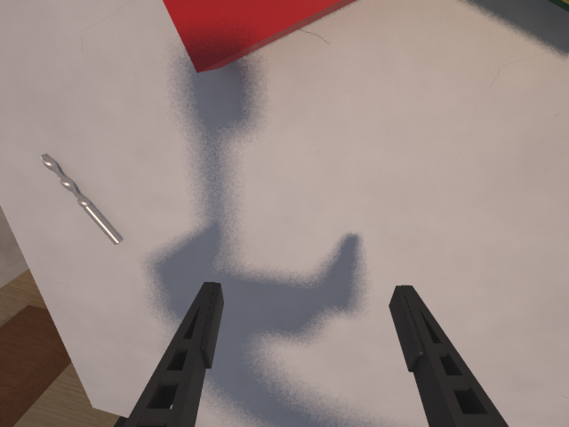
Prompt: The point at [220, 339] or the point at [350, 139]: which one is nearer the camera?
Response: The point at [350, 139] is closer to the camera.

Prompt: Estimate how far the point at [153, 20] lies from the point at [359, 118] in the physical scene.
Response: My estimate is 4.2 in.

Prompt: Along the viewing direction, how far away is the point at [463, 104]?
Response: Close to 5.3 in.

